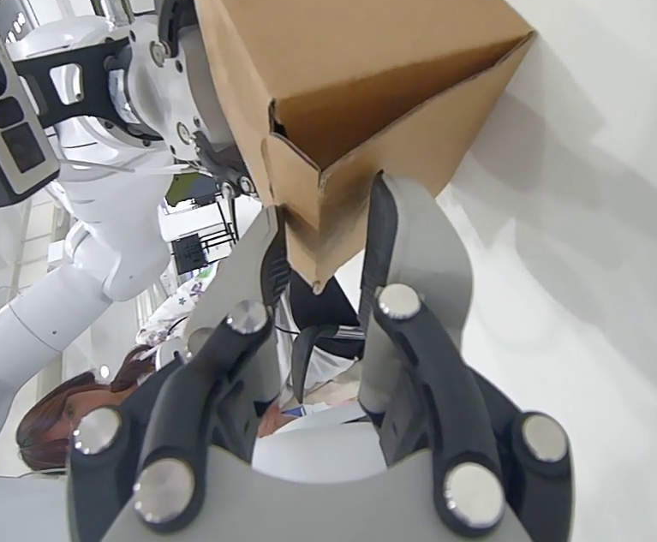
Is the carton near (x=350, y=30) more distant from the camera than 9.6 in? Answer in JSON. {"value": false}
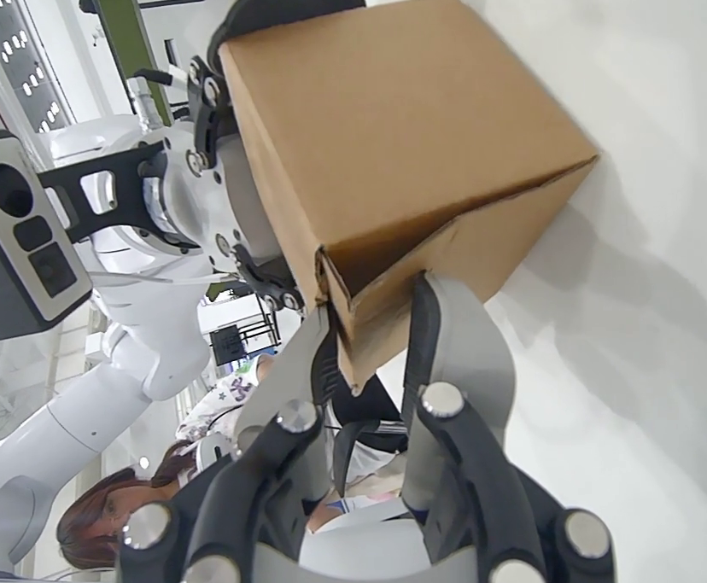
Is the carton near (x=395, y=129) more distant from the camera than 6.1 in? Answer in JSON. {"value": false}
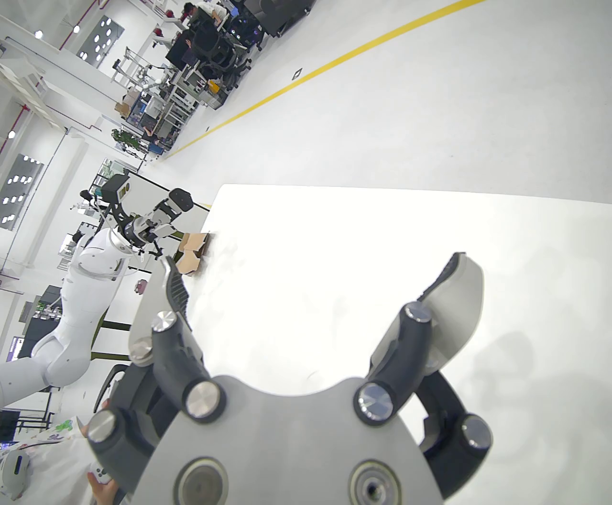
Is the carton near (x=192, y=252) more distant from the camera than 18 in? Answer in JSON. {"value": true}
